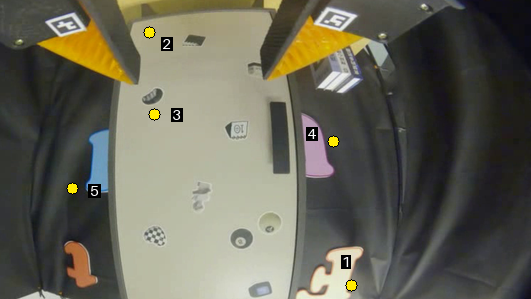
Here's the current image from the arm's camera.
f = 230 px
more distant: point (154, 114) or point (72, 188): point (72, 188)
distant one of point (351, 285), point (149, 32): point (351, 285)
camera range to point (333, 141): 917 mm
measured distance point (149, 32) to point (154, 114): 262 mm
